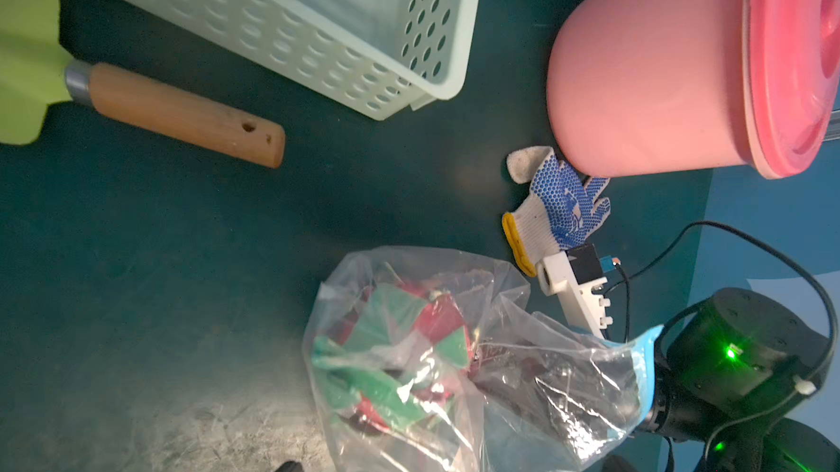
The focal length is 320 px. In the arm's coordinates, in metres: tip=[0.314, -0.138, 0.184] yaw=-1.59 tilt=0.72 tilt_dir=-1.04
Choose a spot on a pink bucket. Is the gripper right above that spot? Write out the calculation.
Pink bucket: at (693, 77)
Spot straight below the gripper: (310, 328)
Offset right in the image ≈ 0.218 m
Offset up in the image ≈ 0.163 m
Image right, in the arm's axes = (cos(yaw), sin(yaw)) = (cos(-1.59), sin(-1.59)) = (-0.019, -1.000)
Image up, in the arm's axes = (-sin(yaw), cos(yaw)) = (1.000, -0.019)
Move = offset right × image right + offset up × image up = 0.218 × (-0.019, -1.000) + 0.163 × (1.000, -0.019) = (0.159, -0.221) m
Goal = tip + move = (0.314, -0.138) + (0.159, -0.221) = (0.473, -0.359) m
Length of the move = √(0.159² + (-0.221)²) = 0.272 m
Lined up (within 0.02 m)? 0.272 ≥ 0.02, so no
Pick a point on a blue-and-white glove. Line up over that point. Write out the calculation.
Blue-and-white glove: at (561, 213)
Spot straight below the gripper: (310, 328)
Offset right in the image ≈ 0.240 m
Offset up in the image ≈ 0.085 m
Image right, in the arm's axes = (cos(yaw), sin(yaw)) = (cos(-1.59), sin(-1.59)) = (-0.019, -1.000)
Image up, in the arm's axes = (-sin(yaw), cos(yaw)) = (1.000, -0.019)
Move = offset right × image right + offset up × image up = 0.240 × (-0.019, -1.000) + 0.085 × (1.000, -0.019) = (0.080, -0.242) m
Goal = tip + move = (0.314, -0.138) + (0.080, -0.242) = (0.394, -0.380) m
Length of the move = √(0.080² + (-0.242)²) = 0.255 m
Lined up already (within 0.02 m)? 0.255 ≥ 0.02, so no
